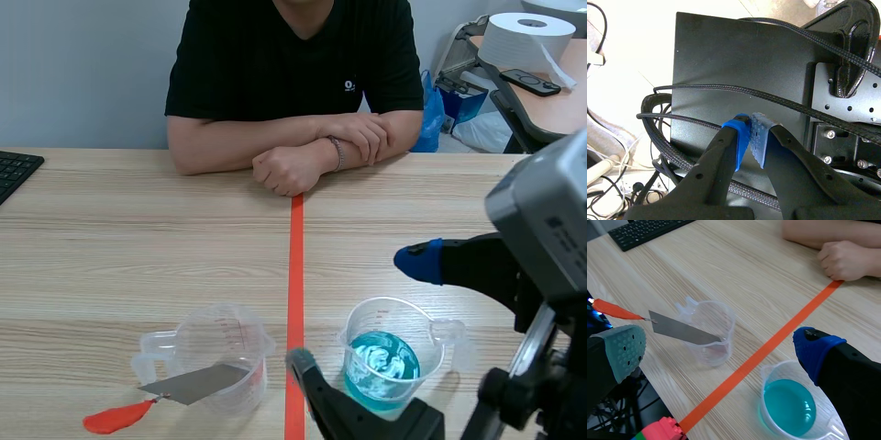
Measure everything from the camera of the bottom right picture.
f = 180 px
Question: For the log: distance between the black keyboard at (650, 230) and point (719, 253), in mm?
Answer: ~255 mm

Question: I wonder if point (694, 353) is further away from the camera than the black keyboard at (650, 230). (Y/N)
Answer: N

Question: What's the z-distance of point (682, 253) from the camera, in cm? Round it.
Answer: ~52 cm

